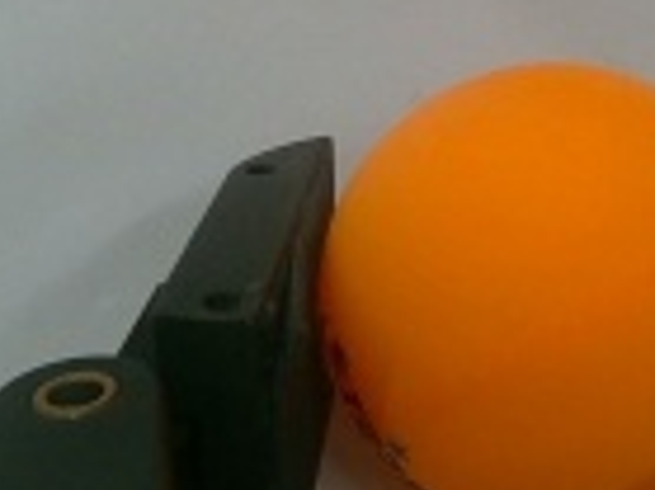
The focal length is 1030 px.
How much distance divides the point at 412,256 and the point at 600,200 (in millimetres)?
13

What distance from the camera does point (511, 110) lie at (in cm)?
7.2

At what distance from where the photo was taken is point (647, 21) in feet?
0.41

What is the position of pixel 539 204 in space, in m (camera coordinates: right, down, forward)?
(0.014, -0.003, 0.067)

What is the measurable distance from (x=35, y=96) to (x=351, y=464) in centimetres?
6.0

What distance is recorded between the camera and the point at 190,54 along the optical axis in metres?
0.13

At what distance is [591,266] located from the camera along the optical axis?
0.216 feet

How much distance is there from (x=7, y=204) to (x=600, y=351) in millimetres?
78

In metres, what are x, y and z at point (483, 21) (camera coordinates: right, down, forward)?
(0.020, -0.028, 0.126)

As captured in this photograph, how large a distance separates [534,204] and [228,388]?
0.081 feet

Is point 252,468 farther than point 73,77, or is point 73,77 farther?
point 73,77

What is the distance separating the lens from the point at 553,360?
6.6cm

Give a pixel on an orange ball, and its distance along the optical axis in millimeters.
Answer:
[553, 294], 66 millimeters

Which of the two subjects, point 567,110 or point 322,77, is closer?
point 567,110

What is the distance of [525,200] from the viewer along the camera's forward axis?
0.221 ft

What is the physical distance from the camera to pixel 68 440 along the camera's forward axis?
66 millimetres

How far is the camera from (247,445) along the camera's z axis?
0.07 m
